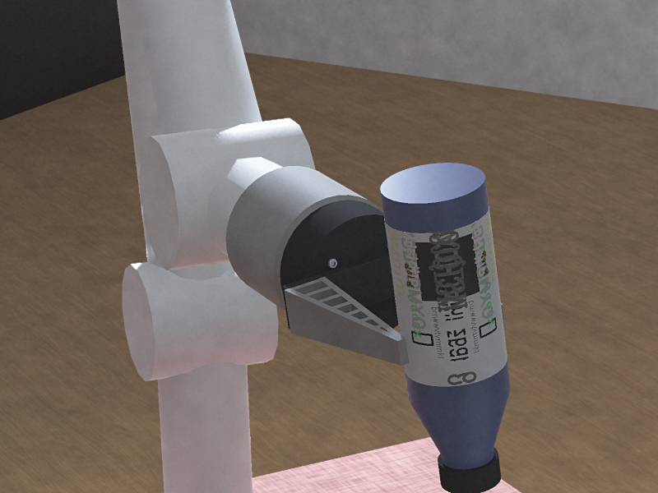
Q1. Does the camera see point (281, 322) from a shorter distance than the bottle at pixel (450, 315)?
A1. No

Q2. Does the camera see point (193, 204) from a shorter distance than point (204, 395)?
A2. Yes

Q3. Does the camera see point (257, 438) from a shorter distance than point (209, 415)?
A3. No

Q4. Does the camera see point (210, 390) from a shorter distance than point (259, 440)?
A4. Yes

Q5. Estimate the distance that separates the bottle at pixel (450, 315) and point (259, 440).
A5. 251cm

Q6. Please determine how far apart point (281, 322) and point (193, 204) are.
A6. 275cm

